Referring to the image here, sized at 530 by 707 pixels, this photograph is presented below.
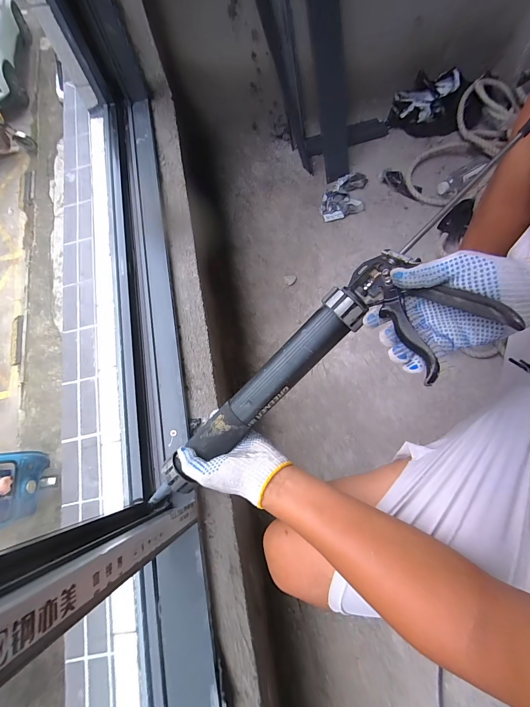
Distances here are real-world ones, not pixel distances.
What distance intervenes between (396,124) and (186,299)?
3.016 feet

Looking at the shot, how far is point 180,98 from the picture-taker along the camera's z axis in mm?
937

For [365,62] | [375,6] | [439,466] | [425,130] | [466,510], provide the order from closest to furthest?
[466,510] < [439,466] < [375,6] < [365,62] < [425,130]

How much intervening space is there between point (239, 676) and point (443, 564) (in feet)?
1.27

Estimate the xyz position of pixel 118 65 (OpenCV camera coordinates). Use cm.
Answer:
(-36.3, -71.3, 76.5)

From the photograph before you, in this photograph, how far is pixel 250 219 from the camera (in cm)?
97.6

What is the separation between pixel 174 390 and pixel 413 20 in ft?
3.70

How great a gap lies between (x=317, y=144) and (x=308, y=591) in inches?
47.49

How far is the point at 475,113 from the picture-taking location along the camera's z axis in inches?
37.99

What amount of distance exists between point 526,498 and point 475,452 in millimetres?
70

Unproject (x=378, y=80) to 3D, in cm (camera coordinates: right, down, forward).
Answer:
(35.2, -84.9, 95.9)

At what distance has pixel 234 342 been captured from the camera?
2.755ft

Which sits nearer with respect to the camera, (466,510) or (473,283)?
(473,283)

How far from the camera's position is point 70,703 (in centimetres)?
62.3

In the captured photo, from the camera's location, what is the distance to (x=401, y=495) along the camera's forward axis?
428mm

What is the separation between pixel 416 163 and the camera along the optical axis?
0.96m

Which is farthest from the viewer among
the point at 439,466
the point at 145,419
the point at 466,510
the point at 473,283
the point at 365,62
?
the point at 365,62

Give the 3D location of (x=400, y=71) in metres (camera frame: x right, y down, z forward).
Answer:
(0.415, -0.867, 0.948)

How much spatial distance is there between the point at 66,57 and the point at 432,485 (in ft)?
3.88

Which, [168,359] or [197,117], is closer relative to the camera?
[168,359]

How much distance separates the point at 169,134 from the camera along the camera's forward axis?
0.81m

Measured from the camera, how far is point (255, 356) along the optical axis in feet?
2.79

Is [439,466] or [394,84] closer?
[439,466]
